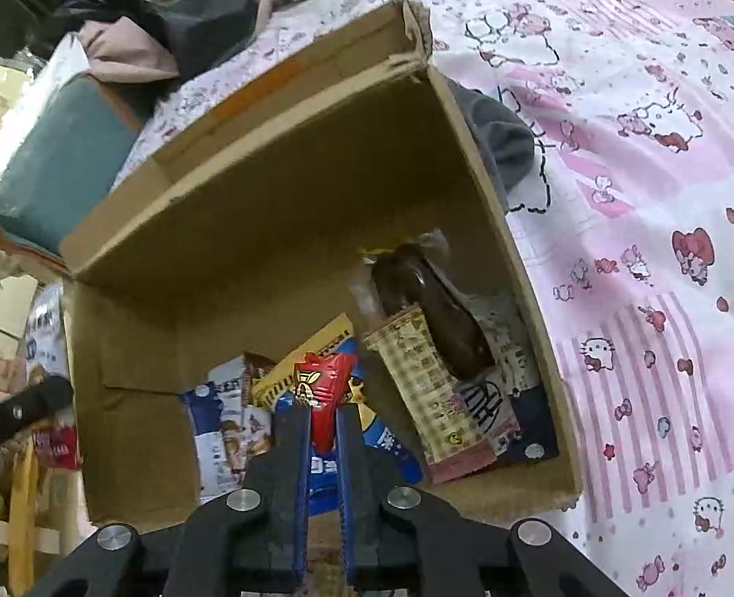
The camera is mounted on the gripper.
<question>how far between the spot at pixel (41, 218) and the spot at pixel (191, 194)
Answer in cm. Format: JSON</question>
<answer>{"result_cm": 47.8}</answer>
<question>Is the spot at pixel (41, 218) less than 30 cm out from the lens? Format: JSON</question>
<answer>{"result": false}</answer>
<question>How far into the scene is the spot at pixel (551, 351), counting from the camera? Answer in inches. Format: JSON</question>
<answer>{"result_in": 5.0}</answer>
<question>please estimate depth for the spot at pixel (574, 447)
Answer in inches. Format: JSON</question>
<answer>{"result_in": 4.6}</answer>
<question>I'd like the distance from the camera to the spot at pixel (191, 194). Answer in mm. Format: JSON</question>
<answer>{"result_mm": 215}</answer>
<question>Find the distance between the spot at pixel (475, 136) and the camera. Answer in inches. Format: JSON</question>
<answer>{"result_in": 10.5}</answer>
